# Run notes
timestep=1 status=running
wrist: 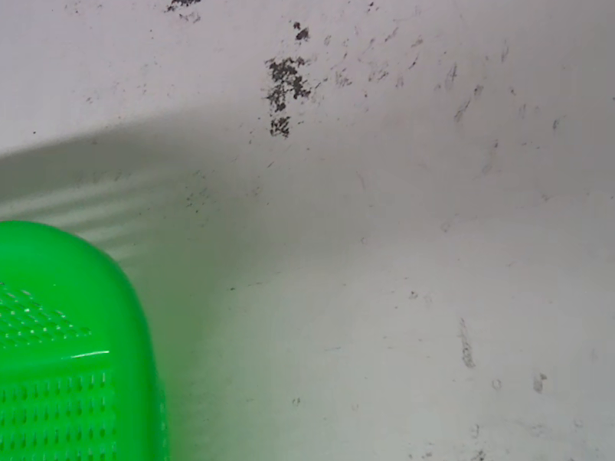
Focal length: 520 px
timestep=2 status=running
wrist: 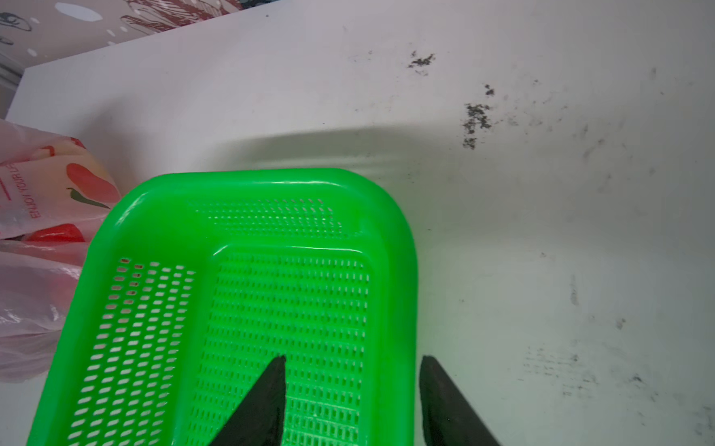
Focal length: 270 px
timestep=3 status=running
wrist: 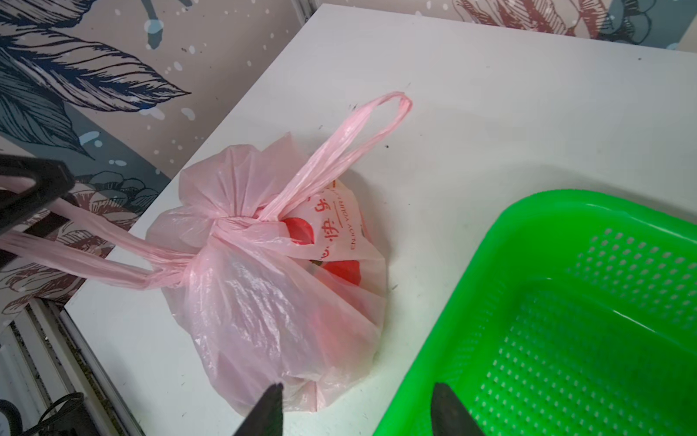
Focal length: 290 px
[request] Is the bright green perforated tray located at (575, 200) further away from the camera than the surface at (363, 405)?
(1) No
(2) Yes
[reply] 1
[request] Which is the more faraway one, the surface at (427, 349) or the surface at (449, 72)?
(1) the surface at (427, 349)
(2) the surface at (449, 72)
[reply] 2
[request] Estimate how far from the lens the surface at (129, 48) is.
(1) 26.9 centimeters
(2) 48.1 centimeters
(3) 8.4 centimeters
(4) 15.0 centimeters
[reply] 2
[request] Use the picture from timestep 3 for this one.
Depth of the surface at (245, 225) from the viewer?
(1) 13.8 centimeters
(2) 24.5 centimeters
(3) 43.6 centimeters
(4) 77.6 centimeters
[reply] 2
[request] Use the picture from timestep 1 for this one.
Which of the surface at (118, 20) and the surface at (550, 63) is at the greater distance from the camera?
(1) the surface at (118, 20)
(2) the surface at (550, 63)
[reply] 1
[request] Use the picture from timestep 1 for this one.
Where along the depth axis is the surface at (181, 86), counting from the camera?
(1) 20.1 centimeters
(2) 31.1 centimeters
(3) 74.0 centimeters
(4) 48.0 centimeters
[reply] 2
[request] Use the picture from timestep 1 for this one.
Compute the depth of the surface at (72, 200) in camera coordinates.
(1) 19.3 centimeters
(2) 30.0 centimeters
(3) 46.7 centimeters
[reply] 2
